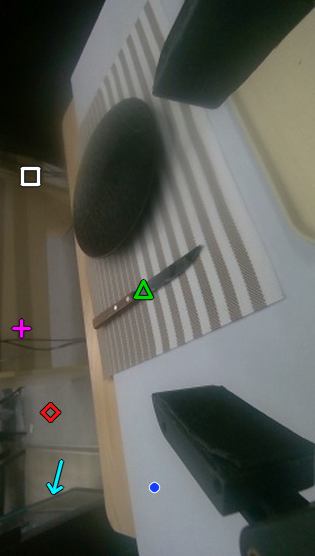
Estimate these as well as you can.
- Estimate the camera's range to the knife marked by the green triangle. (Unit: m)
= 0.33
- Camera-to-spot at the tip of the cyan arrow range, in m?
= 2.02
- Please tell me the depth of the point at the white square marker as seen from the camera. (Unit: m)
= 1.76
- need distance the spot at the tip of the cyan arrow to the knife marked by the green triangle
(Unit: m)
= 2.39
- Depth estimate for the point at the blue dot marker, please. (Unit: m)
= 0.29
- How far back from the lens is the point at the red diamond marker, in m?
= 2.20
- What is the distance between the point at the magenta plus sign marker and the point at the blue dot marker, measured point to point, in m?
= 1.32
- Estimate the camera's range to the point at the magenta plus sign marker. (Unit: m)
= 1.42
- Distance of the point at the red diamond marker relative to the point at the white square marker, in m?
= 1.73
